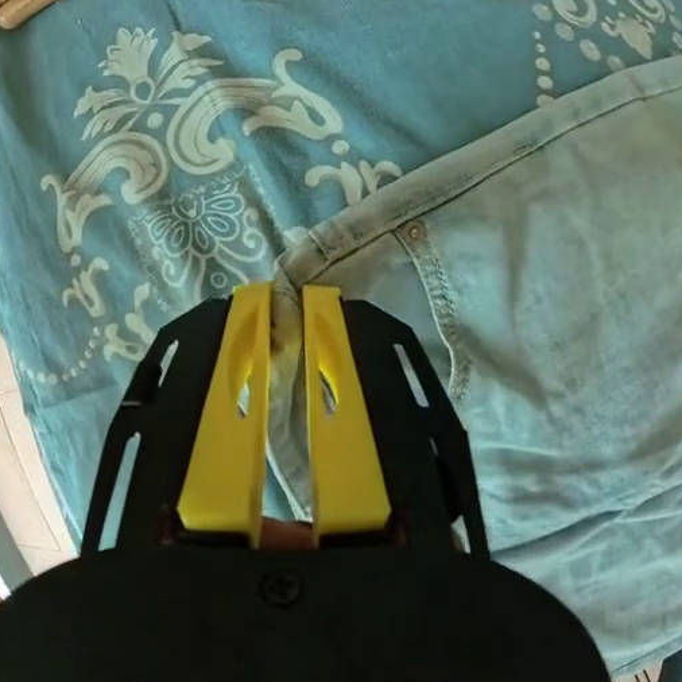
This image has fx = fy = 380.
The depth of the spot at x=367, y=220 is 10.5 in.
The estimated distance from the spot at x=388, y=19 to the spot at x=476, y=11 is 3.1 in.
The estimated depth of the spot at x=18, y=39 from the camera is 9.8 in.
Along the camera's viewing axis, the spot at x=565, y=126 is 9.7 in out.
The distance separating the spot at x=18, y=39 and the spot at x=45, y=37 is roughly 2.0 in.
